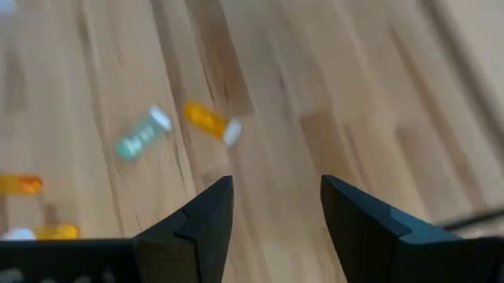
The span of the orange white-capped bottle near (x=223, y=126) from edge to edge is 0.9 inches.
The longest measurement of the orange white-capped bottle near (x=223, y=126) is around 2.7 inches.
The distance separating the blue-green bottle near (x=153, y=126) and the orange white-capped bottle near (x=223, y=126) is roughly 3.1 inches.
